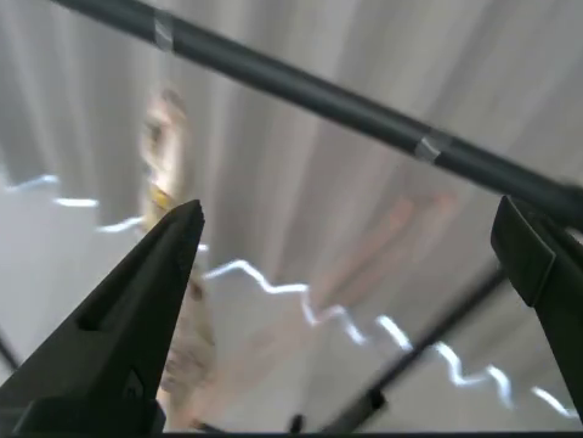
Compute the depth of point (368, 179) in camera coordinates. (Unit: metres) -> 0.958 meters
Tell me if point (419, 217) is farther away than point (310, 91). -> yep
farther from camera: point (527, 128) or point (204, 191)? -> point (204, 191)
What distance is point (418, 101) from the camera at in metres? -> 0.794 meters
Point (103, 180) is how far from the camera in metres? -> 1.329 meters
What's the distance between point (310, 91) and point (418, 101) in metres? -> 0.626 meters
